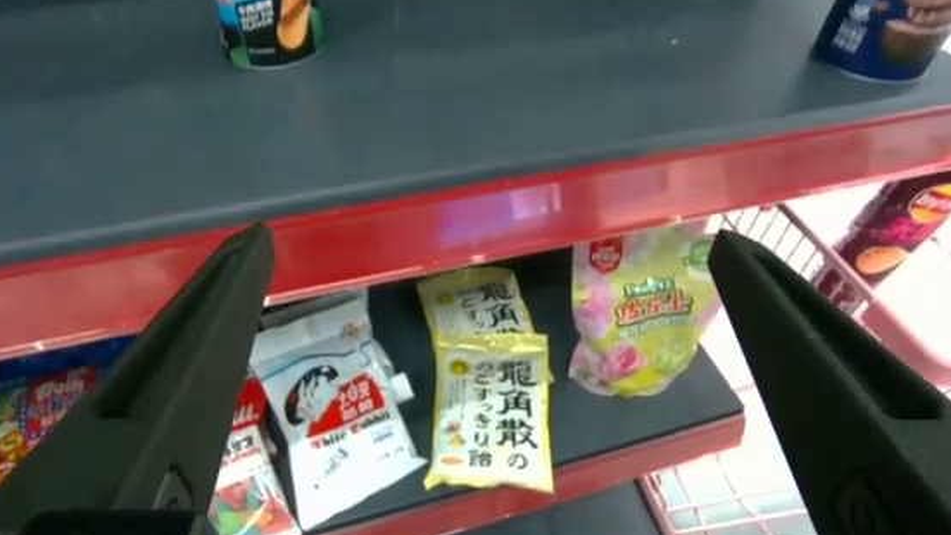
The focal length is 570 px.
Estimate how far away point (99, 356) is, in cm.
65.7
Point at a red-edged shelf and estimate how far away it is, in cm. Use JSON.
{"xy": [504, 107], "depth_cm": 32.4}
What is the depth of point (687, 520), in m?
0.942
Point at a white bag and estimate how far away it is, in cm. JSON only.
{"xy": [325, 409], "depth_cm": 60.4}
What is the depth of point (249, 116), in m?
0.323
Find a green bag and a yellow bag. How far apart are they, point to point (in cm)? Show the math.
Green bag: at (646, 313), depth: about 59.6 cm
Yellow bag: at (489, 390), depth: about 64.0 cm
Difference across the image: about 18.6 cm
Depth difference = 64.0 - 59.6 = 4.4 cm
Total distance = sqrt(difference across the image^2 + depth difference^2) = sqrt(18.6^2 + 4.4^2) = 19.1 cm
